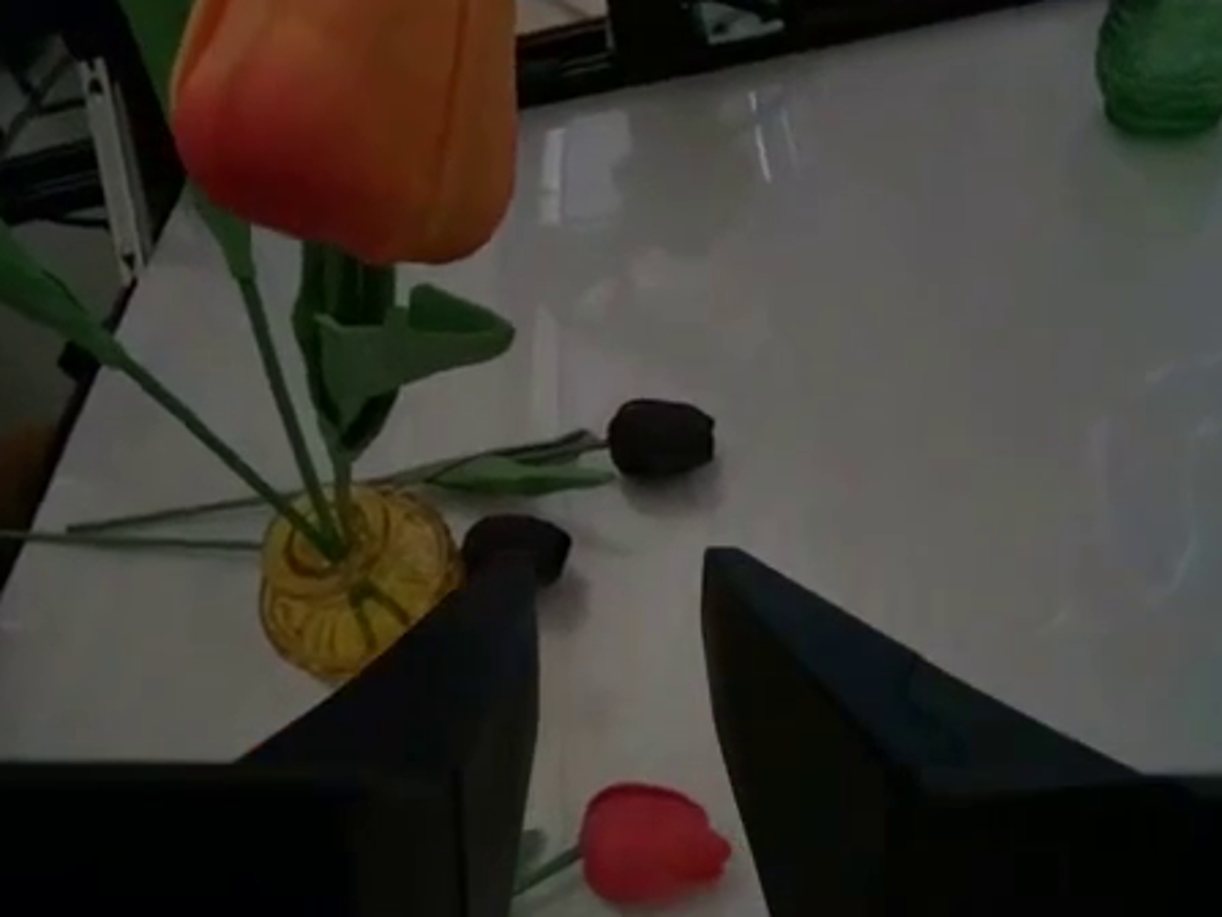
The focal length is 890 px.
> Any idea how wide the black tulip seen at (x=658, y=429) is (mm)?
44
> How do the black tulip seen at (x=658, y=429) and the yellow vase compare, which is closer to the camera?
yellow vase
